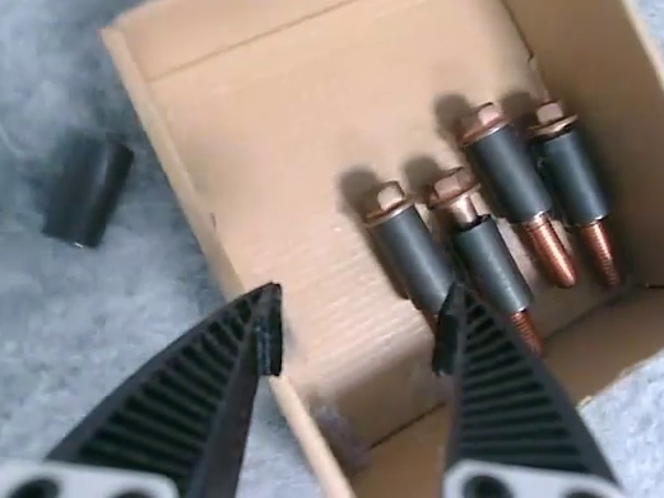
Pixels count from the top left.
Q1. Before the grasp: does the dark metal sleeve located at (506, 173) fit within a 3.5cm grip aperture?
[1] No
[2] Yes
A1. 2

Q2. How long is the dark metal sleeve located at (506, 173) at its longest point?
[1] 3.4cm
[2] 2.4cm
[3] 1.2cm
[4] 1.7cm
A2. 1

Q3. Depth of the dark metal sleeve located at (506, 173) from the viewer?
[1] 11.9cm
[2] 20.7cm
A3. 2

